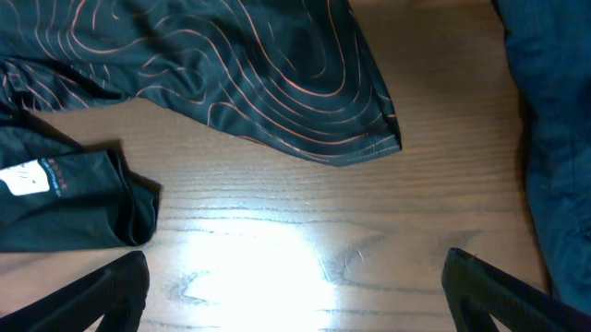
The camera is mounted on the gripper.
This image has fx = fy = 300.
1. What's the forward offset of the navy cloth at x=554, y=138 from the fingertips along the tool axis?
Roughly 124 millimeters ahead of the tips.
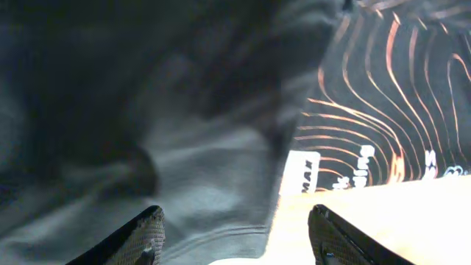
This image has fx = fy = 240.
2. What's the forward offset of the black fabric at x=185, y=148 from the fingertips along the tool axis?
Roughly 26 millimeters ahead of the tips.
